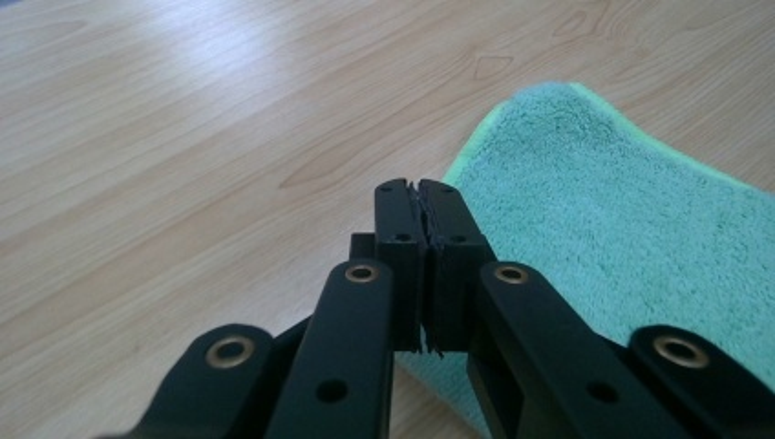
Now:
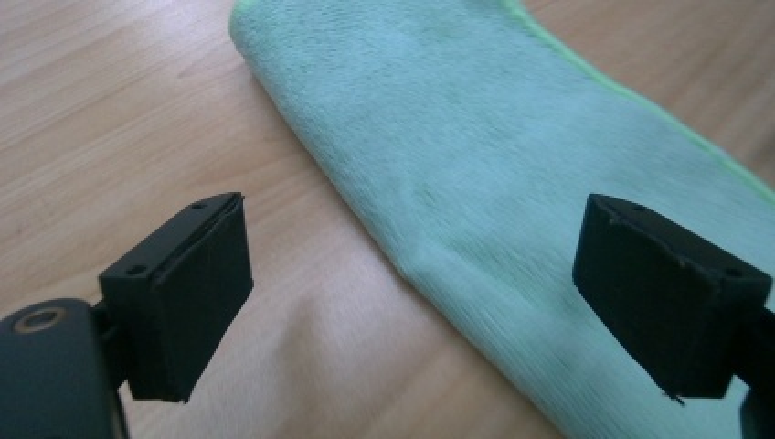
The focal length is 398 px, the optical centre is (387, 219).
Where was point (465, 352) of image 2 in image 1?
out of view
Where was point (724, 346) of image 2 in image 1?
on the gripper
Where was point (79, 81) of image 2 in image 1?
[185, 186]
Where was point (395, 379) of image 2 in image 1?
out of view
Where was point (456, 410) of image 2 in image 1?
out of view
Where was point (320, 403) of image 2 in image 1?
out of view
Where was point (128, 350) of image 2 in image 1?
on the gripper
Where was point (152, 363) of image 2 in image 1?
on the gripper
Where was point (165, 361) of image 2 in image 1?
on the gripper
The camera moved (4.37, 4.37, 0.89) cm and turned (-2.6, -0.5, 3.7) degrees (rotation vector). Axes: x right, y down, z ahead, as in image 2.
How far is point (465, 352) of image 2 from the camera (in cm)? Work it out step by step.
Same point in image 1: out of view, so can't triangulate
Estimated depth ≈ 12.5 cm
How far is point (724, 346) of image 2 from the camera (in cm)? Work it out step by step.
Same point in image 1: it moves with the camera, so can't triangulate
Estimated depth ≈ 6.3 cm
